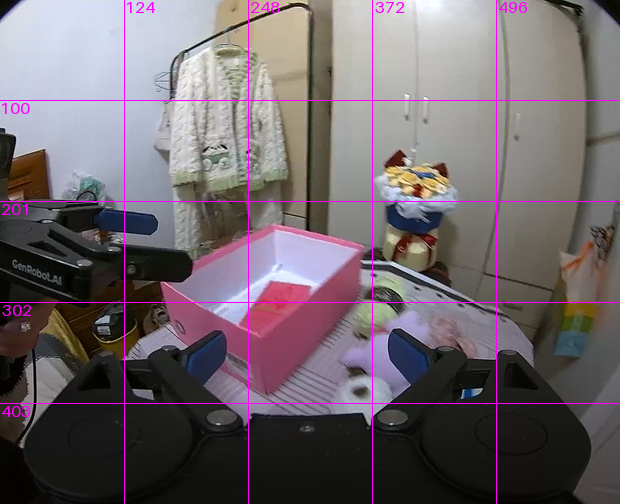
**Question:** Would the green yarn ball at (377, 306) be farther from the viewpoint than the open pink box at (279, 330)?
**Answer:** Yes.

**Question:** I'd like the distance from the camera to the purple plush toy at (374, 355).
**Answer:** 326 millimeters.

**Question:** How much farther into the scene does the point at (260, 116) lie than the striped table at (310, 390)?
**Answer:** 805 millimeters.

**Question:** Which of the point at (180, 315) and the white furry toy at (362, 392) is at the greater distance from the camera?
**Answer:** The point at (180, 315).

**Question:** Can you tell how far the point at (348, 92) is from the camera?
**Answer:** 1003 millimeters.

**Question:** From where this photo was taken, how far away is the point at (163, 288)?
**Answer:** 394 millimeters.

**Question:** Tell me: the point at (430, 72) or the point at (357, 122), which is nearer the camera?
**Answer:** The point at (430, 72).

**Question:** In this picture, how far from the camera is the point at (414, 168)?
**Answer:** 852 millimeters.

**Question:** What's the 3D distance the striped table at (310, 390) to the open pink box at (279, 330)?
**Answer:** 106 millimeters.

